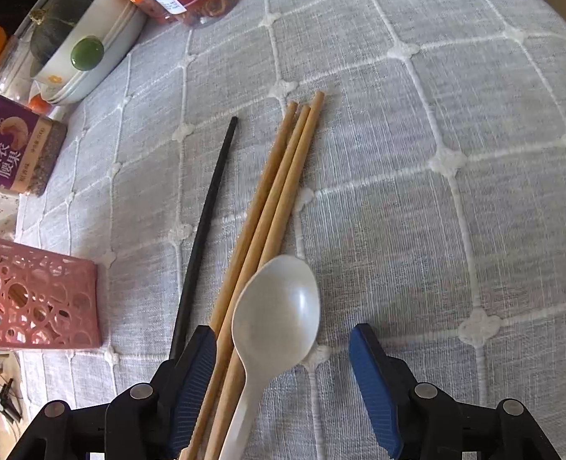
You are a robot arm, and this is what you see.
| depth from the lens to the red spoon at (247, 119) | No red spoon visible. |
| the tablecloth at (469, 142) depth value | 11.5 cm. |
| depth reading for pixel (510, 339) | 9.1 cm. |
